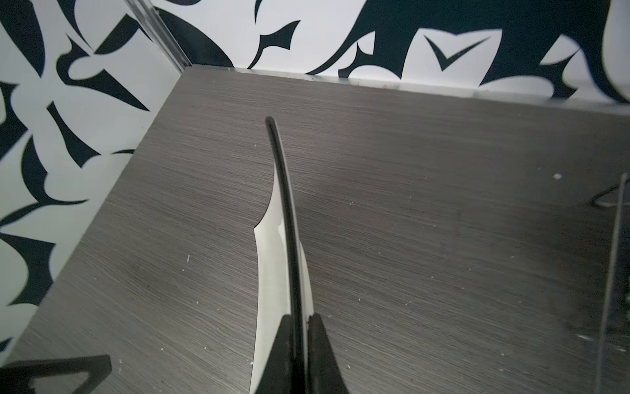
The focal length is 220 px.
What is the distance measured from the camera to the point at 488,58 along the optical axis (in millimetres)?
333

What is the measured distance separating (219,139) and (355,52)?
0.30 m

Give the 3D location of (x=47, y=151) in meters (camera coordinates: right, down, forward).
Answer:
(-0.461, -0.084, 0.400)

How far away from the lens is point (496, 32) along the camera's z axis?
30.5 centimetres

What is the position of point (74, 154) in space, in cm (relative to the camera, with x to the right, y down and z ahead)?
(-44.8, -8.5, 43.7)

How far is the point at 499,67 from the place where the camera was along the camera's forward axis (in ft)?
1.10

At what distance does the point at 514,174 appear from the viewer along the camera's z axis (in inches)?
11.65

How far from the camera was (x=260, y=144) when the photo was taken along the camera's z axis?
1.337 feet

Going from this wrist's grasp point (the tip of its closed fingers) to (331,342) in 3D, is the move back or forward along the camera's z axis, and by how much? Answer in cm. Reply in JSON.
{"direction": "back", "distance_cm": 2.5}

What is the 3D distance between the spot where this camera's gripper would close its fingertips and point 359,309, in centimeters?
21.5

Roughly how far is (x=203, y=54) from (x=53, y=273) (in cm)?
55.1

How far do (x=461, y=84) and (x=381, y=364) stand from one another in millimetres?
423

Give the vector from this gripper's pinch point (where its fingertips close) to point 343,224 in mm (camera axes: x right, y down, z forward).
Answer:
(62, -16, 228)

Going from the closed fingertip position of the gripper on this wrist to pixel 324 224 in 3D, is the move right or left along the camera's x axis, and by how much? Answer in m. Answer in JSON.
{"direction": "right", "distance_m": 0.035}

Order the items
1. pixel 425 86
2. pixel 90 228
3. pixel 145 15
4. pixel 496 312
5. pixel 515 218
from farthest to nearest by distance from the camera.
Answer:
1. pixel 145 15
2. pixel 90 228
3. pixel 425 86
4. pixel 515 218
5. pixel 496 312

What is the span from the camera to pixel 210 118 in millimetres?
459

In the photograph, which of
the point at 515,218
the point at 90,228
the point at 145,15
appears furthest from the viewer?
the point at 145,15

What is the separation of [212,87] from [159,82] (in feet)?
0.56

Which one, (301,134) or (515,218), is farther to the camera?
(301,134)

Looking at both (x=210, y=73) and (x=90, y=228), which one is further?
(x=210, y=73)

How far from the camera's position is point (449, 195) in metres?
0.30

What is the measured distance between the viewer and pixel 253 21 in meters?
0.42

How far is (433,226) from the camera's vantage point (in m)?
0.29

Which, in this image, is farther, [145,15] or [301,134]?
[145,15]

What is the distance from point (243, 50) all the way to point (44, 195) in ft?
1.53

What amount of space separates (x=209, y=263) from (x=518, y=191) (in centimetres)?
44.4

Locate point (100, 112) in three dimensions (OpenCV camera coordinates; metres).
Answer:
(-0.418, -0.171, 0.459)
